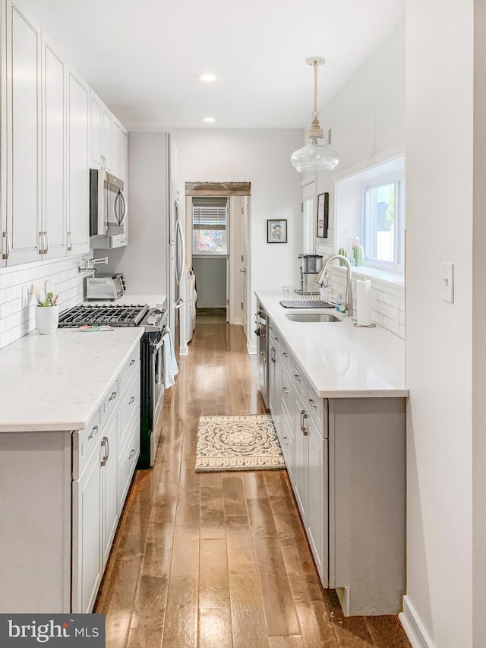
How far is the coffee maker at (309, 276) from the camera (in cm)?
532.0
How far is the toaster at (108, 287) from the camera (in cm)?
471.5
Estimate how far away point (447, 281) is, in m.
1.680
